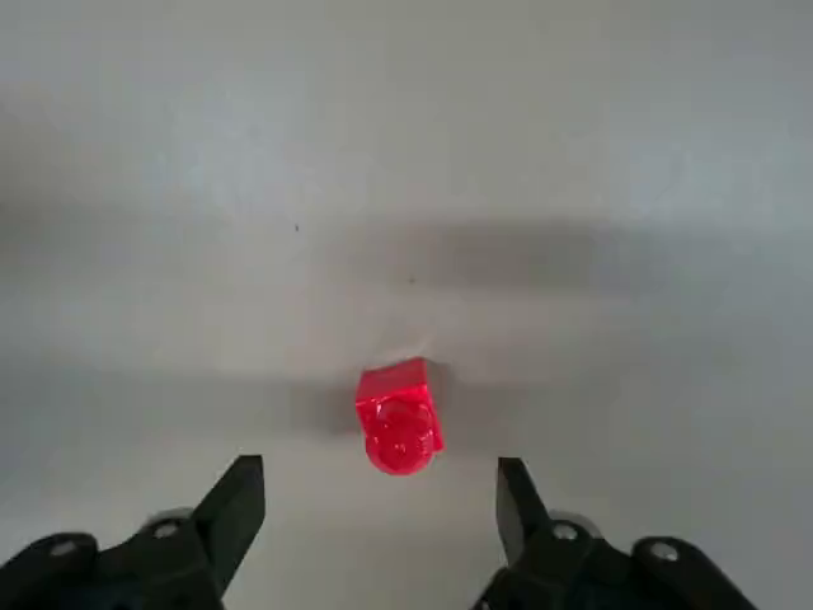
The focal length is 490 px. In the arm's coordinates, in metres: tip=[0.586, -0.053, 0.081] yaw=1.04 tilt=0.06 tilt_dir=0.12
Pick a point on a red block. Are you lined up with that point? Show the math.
Red block: at (394, 394)
Where the gripper would land: (385, 423)
Gap right in the image ≈ 0.004 m
Gap up in the image ≈ 0.008 m
Image right, in the arm's axes = (cos(yaw), sin(yaw)) = (cos(1.04), sin(1.04)) = (0.506, 0.862)
Image up, in the arm's axes = (-sin(yaw), cos(yaw)) = (-0.862, 0.506)
Move = gap right × image right + gap up × image up = 0.004 × (0.506, 0.862) + 0.008 × (-0.862, 0.506) = (-0.005, 0.007) m
New position = tip + move = (0.586, -0.053) + (-0.005, 0.007) = (0.581, -0.046) m
Length of the move = √((-0.005)² + 0.007²) = 0.009 m
Lined up (within 0.02 m)? 0.009 < 0.02, so yes
